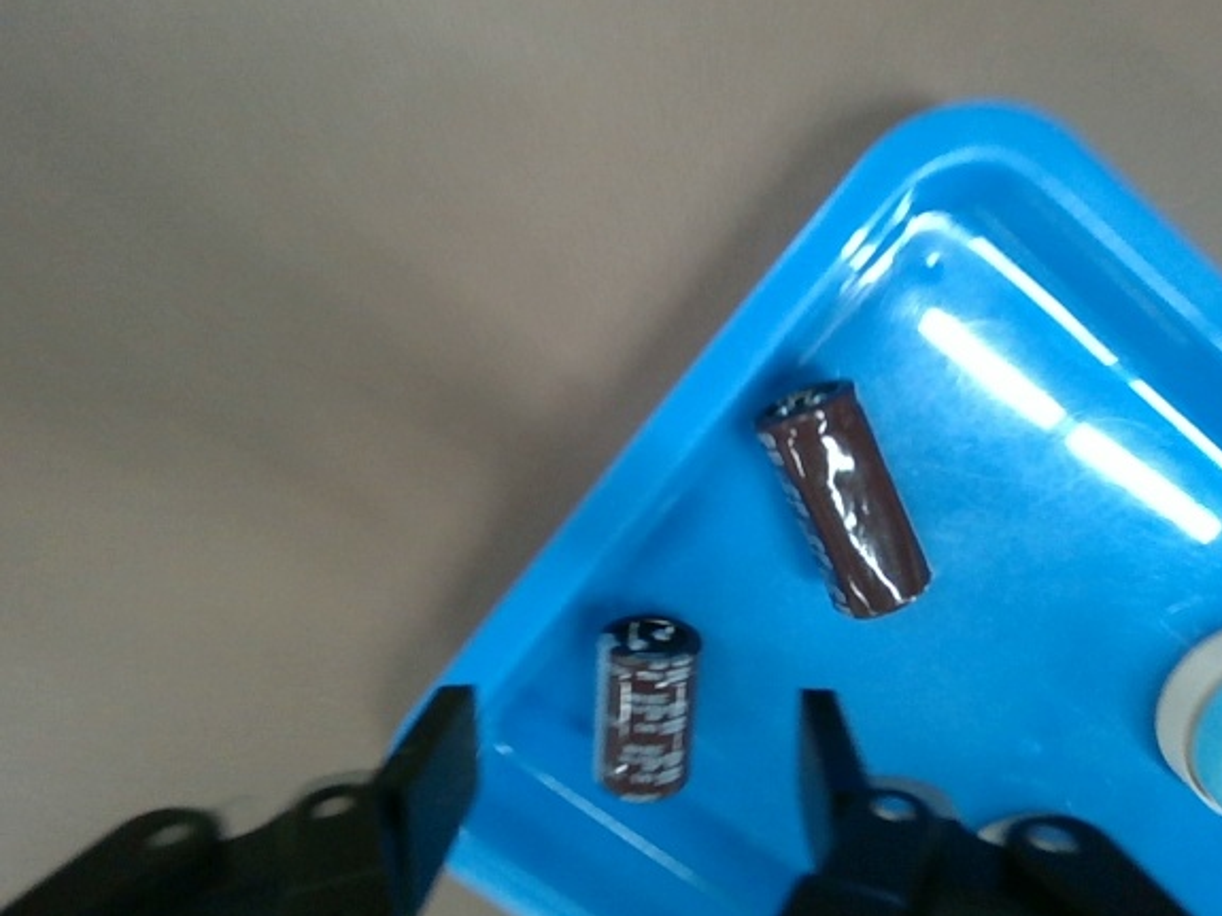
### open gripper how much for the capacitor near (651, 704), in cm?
2.7

